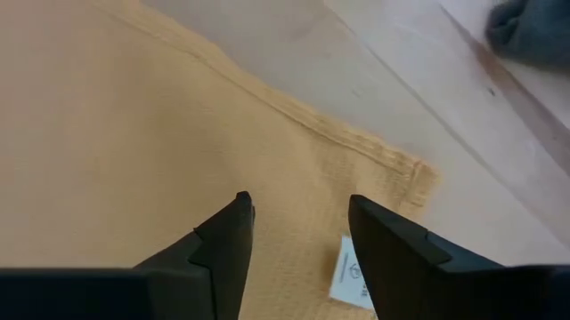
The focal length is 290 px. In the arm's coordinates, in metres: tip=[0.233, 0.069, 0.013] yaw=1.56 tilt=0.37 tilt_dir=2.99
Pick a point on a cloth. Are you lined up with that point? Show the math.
Cloth: at (294, 213)
Where the gripper would land: (299, 197)
Error right in the picture ≈ -0.003 m
Error up in the picture ≈ -0.009 m
Picture right, in the arm's axes = (cos(yaw), sin(yaw)) = (cos(1.56), sin(1.56)) = (0.011, 1.000)
Picture up, in the arm's axes = (-sin(yaw), cos(yaw)) = (-1.000, 0.011)
Move = error right × picture right + error up × picture up = -0.003 × (0.011, 1.000) + (-0.009) × (-1.000, 0.011) = (0.009, -0.003) m
New position = tip + move = (0.233, 0.069) + (0.009, -0.003) = (0.242, 0.066) m
Distance to move = √(0.009² + (-0.003)²) = 0.009 m
Lined up (within 0.02 m)? 0.009 < 0.02, so yes
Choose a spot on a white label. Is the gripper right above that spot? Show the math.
White label: at (344, 273)
Where the gripper would land: (299, 197)
Error right in the picture ≈ 0.022 m
Error up in the picture ≈ -0.040 m
Picture right, in the arm's axes = (cos(yaw), sin(yaw)) = (cos(1.56), sin(1.56)) = (0.011, 1.000)
Picture up, in the arm's axes = (-sin(yaw), cos(yaw)) = (-1.000, 0.011)
Move = error right × picture right + error up × picture up = 0.022 × (0.011, 1.000) + (-0.040) × (-1.000, 0.011) = (0.040, 0.022) m
New position = tip + move = (0.233, 0.069) + (0.040, 0.022) = (0.273, 0.091) m
Distance to move = √(0.040² + 0.022²) = 0.046 m
Lined up (within 0.02 m)? 0.046 ≥ 0.02, so no
